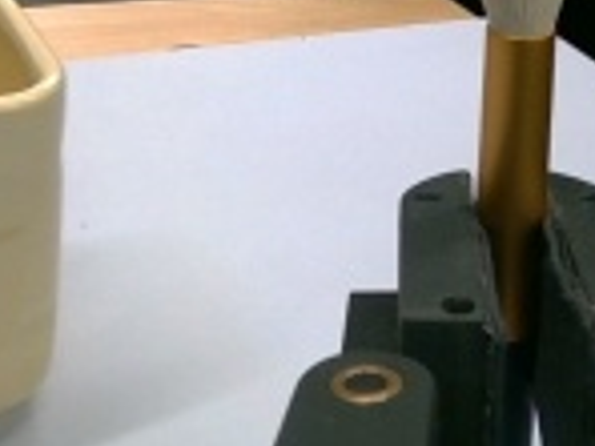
Q: How far into the scene is point column 207, row 315, counting from the camera?
A: roughly 31.7 cm
Q: Between point column 400, row 66 and point column 82, row 359, which is further from where the shot was taken?
A: point column 400, row 66
Q: What's the distance to point column 528, row 291 from the camera position?
A: roughly 9.7 cm
Q: Range to point column 480, row 34?
A: roughly 56.8 cm
Q: Camera distance of point column 456, row 134?
A: roughly 45.4 cm
